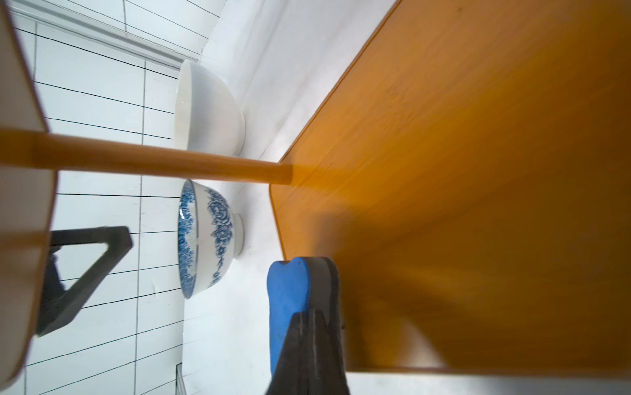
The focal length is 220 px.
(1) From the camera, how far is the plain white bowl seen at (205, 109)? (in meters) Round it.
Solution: about 0.21 meters
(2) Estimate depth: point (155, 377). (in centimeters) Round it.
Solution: about 55 centimeters
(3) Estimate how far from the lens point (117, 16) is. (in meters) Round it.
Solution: about 0.43 meters
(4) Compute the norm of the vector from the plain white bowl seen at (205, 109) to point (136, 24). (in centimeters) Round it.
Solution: about 43 centimeters
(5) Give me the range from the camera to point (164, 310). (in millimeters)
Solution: about 562 millimeters
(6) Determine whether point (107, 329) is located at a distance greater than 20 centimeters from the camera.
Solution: yep
